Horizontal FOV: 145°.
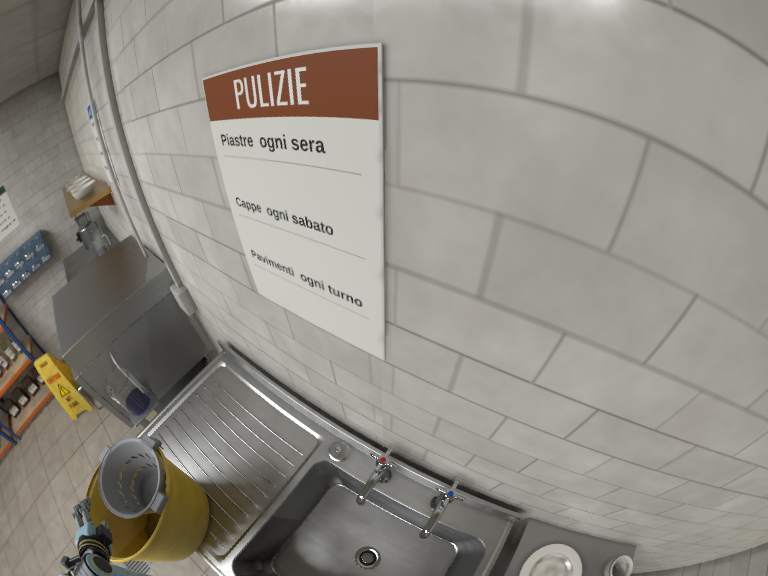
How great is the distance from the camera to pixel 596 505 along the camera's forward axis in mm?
429

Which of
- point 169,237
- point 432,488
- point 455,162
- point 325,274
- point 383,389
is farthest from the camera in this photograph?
point 169,237

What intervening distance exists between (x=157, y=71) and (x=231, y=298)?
1.905 feet

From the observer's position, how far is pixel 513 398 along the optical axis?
368 millimetres

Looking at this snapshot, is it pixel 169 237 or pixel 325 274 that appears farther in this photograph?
pixel 169 237

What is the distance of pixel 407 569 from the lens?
716 millimetres

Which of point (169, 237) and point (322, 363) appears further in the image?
point (169, 237)

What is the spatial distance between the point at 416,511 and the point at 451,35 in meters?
0.958

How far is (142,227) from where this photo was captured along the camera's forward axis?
98.5cm

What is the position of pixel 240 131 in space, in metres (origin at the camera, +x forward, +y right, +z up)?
(0.335, -0.191, 0.208)

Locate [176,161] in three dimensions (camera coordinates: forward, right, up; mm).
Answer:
(490, -433, 264)

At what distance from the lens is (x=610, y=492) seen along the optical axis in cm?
37.7

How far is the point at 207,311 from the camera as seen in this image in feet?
3.270

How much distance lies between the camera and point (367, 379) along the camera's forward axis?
1.841 ft

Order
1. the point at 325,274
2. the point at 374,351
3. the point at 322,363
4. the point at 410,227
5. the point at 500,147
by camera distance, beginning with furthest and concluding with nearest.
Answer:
1. the point at 322,363
2. the point at 374,351
3. the point at 325,274
4. the point at 410,227
5. the point at 500,147

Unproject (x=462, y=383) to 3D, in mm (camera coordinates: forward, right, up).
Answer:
(408, 112, -136)

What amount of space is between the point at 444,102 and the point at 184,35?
16.99 inches

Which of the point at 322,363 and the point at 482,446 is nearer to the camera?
the point at 482,446

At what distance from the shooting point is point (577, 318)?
24.9 cm

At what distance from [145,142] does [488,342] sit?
2.843 ft

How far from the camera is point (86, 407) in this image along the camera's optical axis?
1.530 meters

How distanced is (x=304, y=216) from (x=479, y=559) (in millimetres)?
937

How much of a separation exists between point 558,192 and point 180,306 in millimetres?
1315
